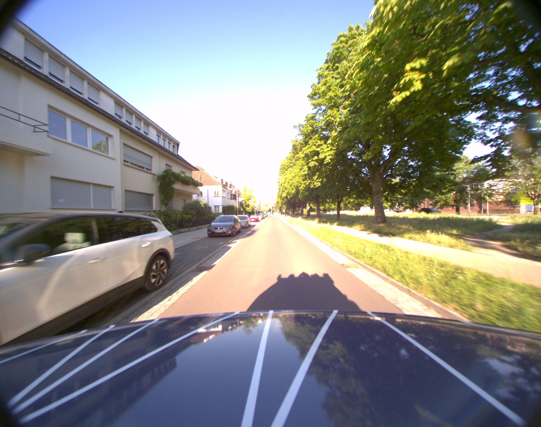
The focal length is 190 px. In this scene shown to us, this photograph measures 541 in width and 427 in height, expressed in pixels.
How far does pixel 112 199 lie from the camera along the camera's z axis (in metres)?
11.4

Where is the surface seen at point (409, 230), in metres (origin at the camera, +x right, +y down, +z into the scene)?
(7.00, 0.76, 9.64)

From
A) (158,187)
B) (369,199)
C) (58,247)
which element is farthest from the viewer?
(369,199)

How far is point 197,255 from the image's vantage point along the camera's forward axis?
25.5 feet

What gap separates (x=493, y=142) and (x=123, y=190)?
19750mm

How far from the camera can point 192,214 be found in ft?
55.3

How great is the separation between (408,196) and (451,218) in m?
36.9

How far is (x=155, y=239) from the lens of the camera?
4169 mm

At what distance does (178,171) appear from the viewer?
2011 cm

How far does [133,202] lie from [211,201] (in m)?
23.2

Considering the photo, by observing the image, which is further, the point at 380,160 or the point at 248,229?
the point at 248,229

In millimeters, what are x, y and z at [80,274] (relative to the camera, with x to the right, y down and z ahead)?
(-2453, 759, 2433)

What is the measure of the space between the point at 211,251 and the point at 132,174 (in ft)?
31.4

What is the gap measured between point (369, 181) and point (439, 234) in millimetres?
8799

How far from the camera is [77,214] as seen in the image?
30.6 feet

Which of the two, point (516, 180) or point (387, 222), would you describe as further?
point (516, 180)

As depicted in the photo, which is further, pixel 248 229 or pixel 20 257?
pixel 248 229

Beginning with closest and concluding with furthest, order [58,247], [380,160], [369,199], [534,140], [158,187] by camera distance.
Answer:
[58,247], [534,140], [380,160], [158,187], [369,199]

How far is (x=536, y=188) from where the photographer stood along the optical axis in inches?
939

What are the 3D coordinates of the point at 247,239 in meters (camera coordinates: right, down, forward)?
(-1.52, 1.52, 11.96)

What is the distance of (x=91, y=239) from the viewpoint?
2752 mm

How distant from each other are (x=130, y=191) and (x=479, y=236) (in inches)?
746

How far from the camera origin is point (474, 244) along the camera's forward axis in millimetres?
6403
